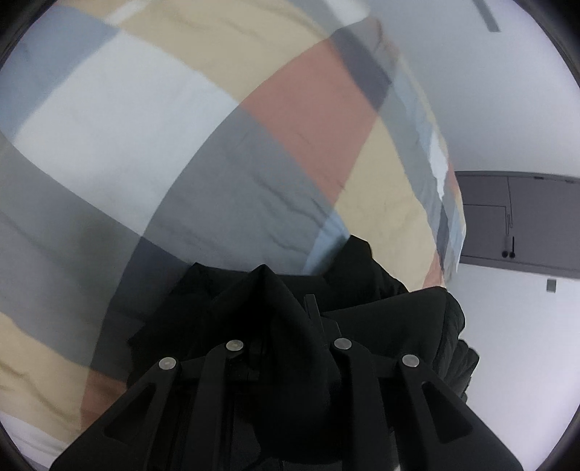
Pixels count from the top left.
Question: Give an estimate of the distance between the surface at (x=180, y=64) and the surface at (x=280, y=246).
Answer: Measured point to point, the surface at (x=180, y=64) and the surface at (x=280, y=246) are 237 millimeters apart.

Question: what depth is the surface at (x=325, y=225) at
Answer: The z-distance from the camera to the surface at (x=325, y=225) is 298 millimeters.

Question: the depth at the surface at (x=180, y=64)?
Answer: From the lens, the surface at (x=180, y=64) is about 156 millimeters away.

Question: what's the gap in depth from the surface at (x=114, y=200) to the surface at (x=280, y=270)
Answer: In this image, the surface at (x=280, y=270) is behind the surface at (x=114, y=200) by roughly 115 millimeters.

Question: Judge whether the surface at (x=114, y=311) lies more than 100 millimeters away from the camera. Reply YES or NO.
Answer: YES

